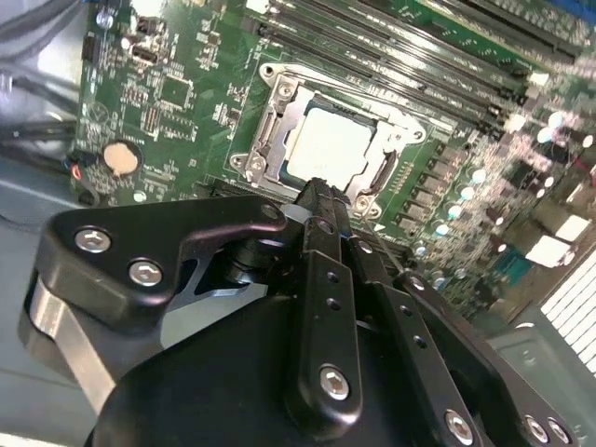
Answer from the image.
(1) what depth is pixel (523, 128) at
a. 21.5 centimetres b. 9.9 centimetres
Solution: a. 21.5 centimetres
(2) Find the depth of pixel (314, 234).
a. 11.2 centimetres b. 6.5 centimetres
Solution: a. 11.2 centimetres
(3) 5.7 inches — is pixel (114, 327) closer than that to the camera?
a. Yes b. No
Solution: a. Yes
